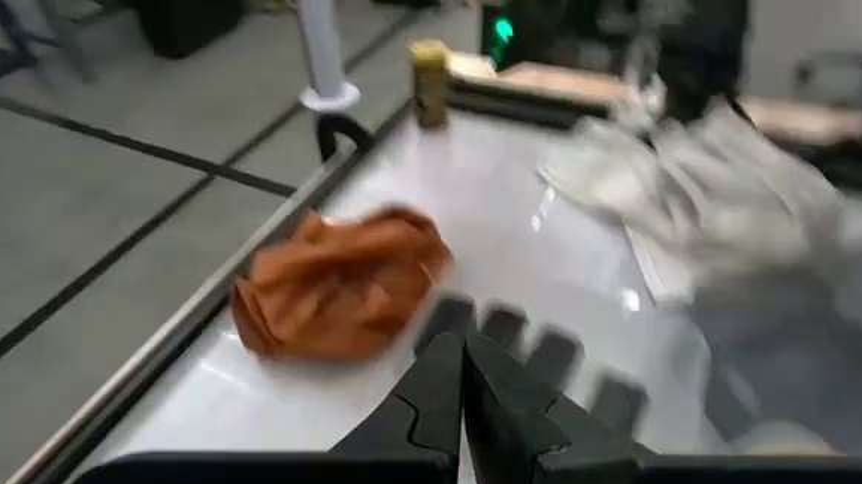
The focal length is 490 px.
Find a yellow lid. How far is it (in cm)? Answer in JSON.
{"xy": [428, 51], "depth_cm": 62.3}
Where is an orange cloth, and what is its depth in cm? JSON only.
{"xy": [324, 303], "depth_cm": 42.4}
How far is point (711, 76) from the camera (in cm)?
52.0
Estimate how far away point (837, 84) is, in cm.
233.4
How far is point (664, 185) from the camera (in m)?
0.510
